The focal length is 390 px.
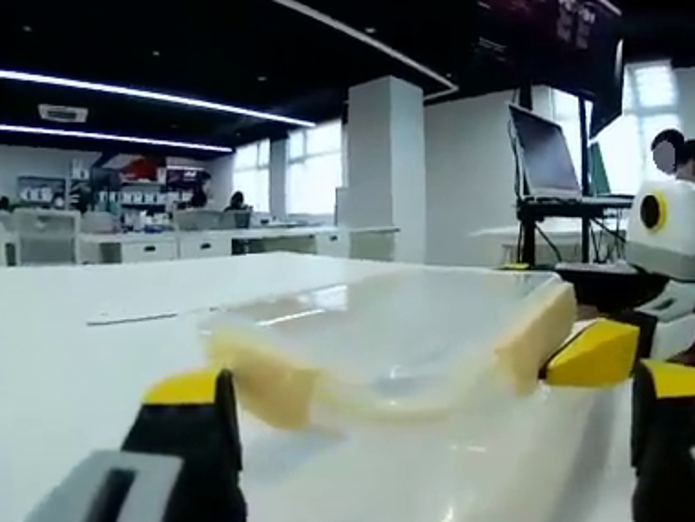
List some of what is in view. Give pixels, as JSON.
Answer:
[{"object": "white worktop", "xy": [2, 378]}]

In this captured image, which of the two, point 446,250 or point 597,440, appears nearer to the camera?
point 597,440

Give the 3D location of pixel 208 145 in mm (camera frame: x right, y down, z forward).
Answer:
(-2414, -1822, 6028)

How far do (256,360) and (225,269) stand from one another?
830mm

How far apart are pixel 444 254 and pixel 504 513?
15.883 feet

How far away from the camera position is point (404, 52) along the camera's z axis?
3649 mm

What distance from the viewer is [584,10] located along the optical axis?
0.750 m

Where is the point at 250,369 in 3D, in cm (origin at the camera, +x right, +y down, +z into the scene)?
(-3.6, 3.9, 13.3)

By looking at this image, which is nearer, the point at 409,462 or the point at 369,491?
the point at 369,491

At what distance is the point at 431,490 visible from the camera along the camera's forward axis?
0.491 ft

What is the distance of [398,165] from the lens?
4.240 meters

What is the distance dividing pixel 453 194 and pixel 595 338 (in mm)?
4802

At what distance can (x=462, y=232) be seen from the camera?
4640mm

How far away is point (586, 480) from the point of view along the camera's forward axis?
128mm

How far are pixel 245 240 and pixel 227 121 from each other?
390.4cm

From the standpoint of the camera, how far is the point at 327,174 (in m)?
5.680

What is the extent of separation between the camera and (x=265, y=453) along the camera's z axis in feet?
0.611

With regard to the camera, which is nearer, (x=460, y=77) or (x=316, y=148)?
(x=460, y=77)
